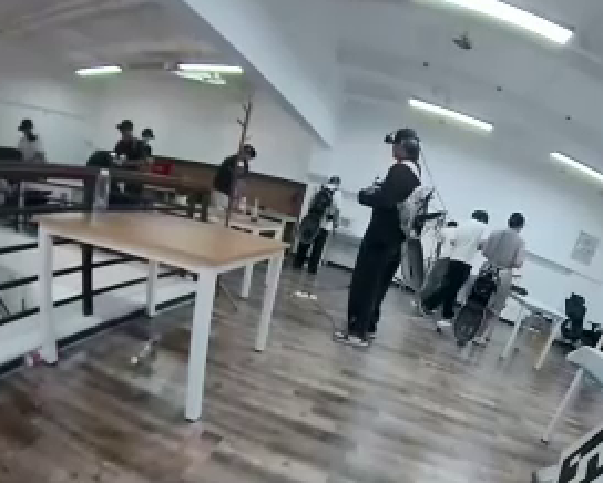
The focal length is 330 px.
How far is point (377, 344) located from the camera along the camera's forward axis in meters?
2.893

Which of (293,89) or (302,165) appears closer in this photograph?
(293,89)

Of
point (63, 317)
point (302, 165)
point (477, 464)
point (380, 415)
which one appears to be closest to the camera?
point (477, 464)

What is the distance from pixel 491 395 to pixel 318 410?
5.480 feet

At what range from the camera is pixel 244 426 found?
138.3cm

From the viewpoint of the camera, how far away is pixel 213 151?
634.1 centimetres

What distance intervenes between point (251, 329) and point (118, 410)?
1.372 m

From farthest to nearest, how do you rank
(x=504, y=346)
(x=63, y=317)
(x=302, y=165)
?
(x=302, y=165) > (x=504, y=346) > (x=63, y=317)

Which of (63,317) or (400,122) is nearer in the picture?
(63,317)

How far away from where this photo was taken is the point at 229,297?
3.108 m

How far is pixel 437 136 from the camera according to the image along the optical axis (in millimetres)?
5621

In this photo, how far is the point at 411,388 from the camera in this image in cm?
211.8

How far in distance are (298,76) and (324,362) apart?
340.9 cm

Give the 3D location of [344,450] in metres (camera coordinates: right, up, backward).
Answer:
(0.183, -0.956, -1.330)

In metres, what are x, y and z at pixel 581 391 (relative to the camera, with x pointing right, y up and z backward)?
(3.436, -1.588, -2.956)

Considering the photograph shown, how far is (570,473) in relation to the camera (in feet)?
0.387

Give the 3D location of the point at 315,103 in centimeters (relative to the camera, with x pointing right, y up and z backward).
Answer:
(16.8, 194.6, -487.4)

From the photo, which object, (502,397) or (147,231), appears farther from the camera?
(502,397)

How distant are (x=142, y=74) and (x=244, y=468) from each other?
291.22 inches

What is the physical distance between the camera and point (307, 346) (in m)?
2.481

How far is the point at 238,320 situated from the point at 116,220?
134.4cm

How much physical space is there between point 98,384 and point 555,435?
3.066 m

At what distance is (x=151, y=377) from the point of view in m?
1.635
